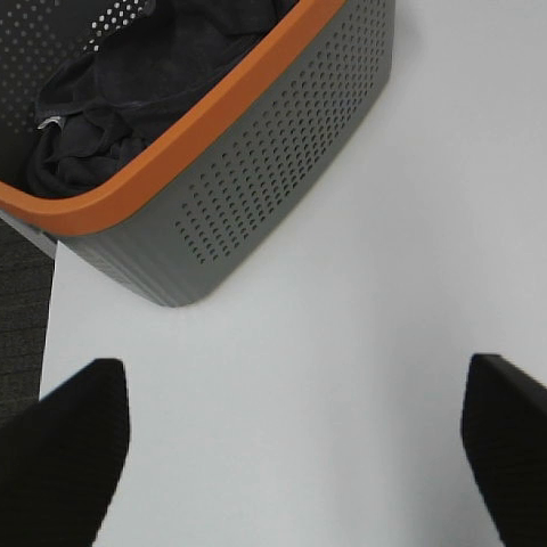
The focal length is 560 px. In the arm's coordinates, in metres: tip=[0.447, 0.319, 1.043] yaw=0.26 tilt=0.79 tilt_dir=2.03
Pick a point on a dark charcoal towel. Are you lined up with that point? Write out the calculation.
Dark charcoal towel: pixel (138, 86)
Where the gripper would land if lowered vertically: (367, 466)
Gap right in the image ≈ -0.180 m
Gap up in the image ≈ 0.303 m
Image right, in the arm's axes = (cos(yaw), sin(yaw)) = (cos(0.26), sin(0.26)) = (0.966, 0.257)
Image up, in the arm's axes = (-sin(yaw), cos(yaw)) = (-0.257, 0.966)
Move = gap right × image right + gap up × image up = -0.180 × (0.966, 0.257) + 0.303 × (-0.257, 0.966) = (-0.252, 0.246) m
New position = tip + move = (0.447, 0.319) + (-0.252, 0.246) = (0.195, 0.565) m
Distance to move = √((-0.252)² + 0.246²) = 0.352 m
Lined up (within 0.02 m)? 0.352 ≥ 0.02, so no
